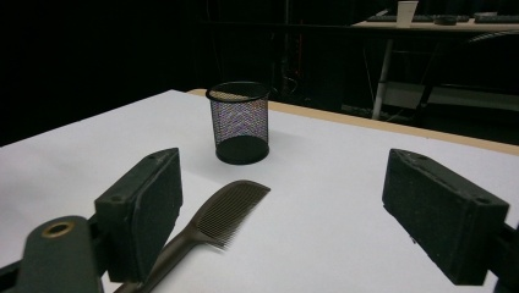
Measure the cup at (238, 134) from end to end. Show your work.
Physical span ≈ 12.3 cm
Edges: (238, 82), (238, 164)
Apparent span = 164 - 82 = 82 px
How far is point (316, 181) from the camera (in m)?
0.34
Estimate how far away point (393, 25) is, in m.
1.17
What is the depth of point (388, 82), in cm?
157.3
